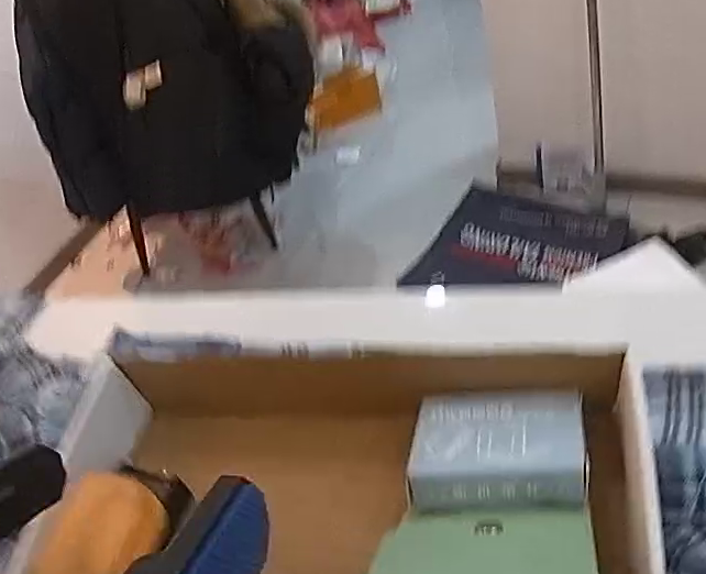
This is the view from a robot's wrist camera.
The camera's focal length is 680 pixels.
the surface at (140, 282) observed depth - 71.9 inches
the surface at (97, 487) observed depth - 10.2 inches
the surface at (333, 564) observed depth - 9.7 inches
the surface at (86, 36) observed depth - 49.3 inches
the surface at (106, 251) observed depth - 78.8 inches
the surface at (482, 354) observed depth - 10.0 inches
